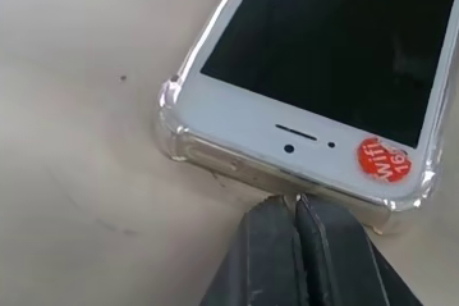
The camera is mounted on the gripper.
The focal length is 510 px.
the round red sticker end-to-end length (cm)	1.1
